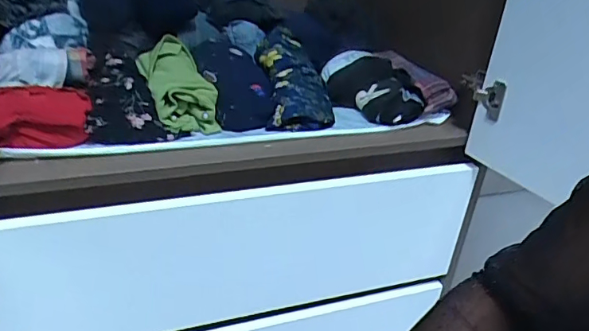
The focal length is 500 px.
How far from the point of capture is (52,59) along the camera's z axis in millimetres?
734

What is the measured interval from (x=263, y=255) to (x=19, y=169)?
35.5 cm

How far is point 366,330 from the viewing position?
0.973m

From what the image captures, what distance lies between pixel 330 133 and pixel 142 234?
0.317 m

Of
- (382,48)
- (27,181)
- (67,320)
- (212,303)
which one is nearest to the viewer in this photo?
(27,181)

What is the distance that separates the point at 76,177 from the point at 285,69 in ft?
1.193

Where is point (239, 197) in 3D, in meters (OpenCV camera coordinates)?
(-0.077, 0.046, 0.706)

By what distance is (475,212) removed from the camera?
2.911ft

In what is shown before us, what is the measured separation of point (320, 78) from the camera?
0.841 metres

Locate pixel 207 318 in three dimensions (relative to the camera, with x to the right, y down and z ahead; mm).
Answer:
(-139, 245, 793)

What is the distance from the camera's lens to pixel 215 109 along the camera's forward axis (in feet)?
2.448

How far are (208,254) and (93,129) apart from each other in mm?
236

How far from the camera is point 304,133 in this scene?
2.509 ft

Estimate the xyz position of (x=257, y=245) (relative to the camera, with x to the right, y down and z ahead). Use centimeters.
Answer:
(-5.6, 12.1, 74.9)

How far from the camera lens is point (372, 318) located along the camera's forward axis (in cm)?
96.4

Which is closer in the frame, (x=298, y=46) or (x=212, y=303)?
(x=212, y=303)

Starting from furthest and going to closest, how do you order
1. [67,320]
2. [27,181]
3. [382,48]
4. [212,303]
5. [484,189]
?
[382,48], [484,189], [212,303], [67,320], [27,181]

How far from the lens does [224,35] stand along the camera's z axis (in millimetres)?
914

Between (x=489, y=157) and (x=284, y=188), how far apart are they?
345mm

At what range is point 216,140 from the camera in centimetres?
73.0

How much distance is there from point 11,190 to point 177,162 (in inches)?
8.06

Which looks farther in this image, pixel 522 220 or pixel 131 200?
pixel 522 220

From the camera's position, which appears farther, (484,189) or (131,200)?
(484,189)
